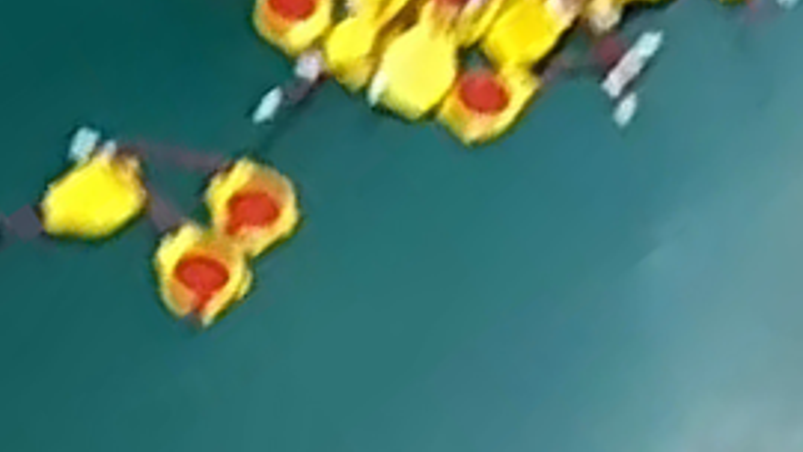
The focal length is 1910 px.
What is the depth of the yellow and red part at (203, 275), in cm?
48.9
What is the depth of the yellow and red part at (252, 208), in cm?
49.7
